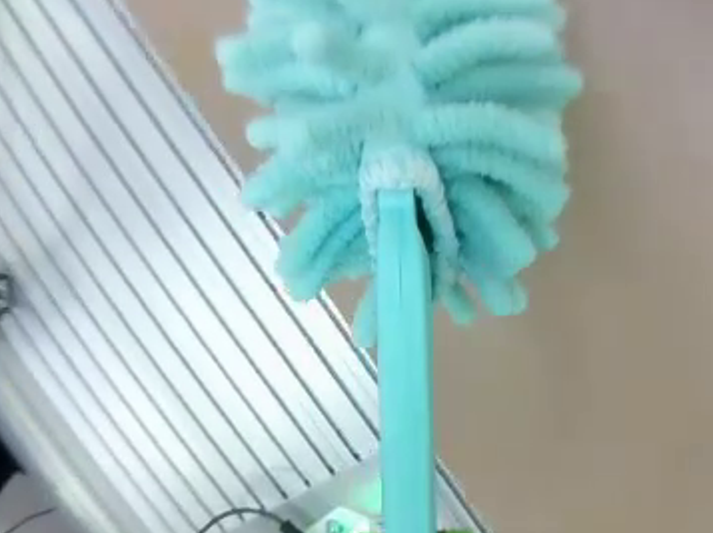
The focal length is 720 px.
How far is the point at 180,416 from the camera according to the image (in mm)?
660

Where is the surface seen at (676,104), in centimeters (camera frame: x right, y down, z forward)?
(16.3, -8.7, 34.2)

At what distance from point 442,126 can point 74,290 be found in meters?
0.611

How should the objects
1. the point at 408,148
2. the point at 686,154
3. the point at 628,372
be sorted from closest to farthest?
the point at 408,148
the point at 686,154
the point at 628,372

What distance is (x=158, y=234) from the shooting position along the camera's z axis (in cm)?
61.7

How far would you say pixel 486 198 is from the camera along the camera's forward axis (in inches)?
5.17

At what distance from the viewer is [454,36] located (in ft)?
0.405

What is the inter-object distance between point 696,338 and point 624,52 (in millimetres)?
158

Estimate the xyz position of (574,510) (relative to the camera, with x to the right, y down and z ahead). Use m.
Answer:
(0.135, 0.147, 0.411)

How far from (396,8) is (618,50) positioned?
0.260 metres

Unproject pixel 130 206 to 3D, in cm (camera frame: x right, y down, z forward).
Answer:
(-19.9, -5.6, 61.9)

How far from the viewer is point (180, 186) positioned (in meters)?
0.600

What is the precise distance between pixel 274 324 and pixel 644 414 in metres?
0.324

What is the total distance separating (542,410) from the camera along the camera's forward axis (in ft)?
1.321

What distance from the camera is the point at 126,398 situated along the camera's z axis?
67.4cm

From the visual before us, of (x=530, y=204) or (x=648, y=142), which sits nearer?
(x=530, y=204)

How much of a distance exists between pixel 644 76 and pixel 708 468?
0.744 feet

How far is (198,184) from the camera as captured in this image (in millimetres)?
595

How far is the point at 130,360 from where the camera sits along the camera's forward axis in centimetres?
66.1

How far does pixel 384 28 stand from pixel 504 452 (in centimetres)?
33.9

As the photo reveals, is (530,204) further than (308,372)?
No

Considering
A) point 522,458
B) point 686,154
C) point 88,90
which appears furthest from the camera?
point 88,90

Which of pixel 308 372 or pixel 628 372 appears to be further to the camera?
pixel 308 372
